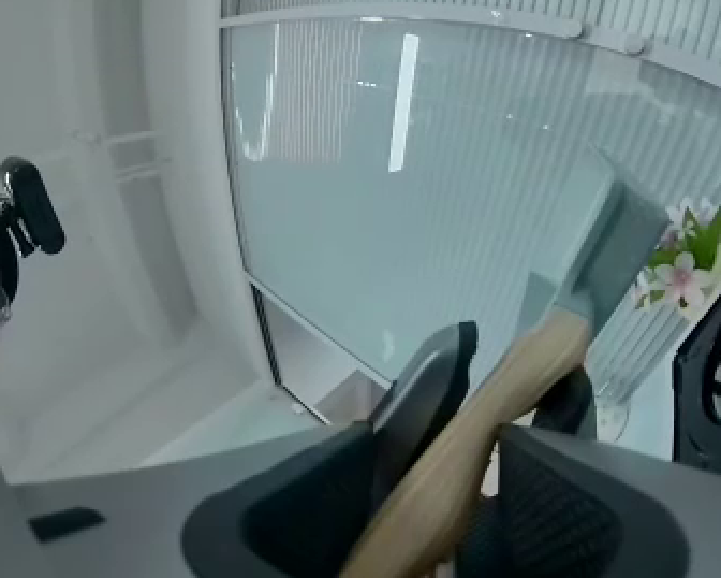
How much distance separates the camera from the spot at (256, 428)?
1: 0.6 metres
2: 3.7 metres
3: 2.0 metres
4: 1.1 metres

3

is the spot at (267, 269) behind the spot at (222, 291) depth-wise
1: Yes
2: No

2

Of the spot at (282, 389) and the spot at (443, 312), which one is farther from the camera?
1: the spot at (443, 312)
2: the spot at (282, 389)

2

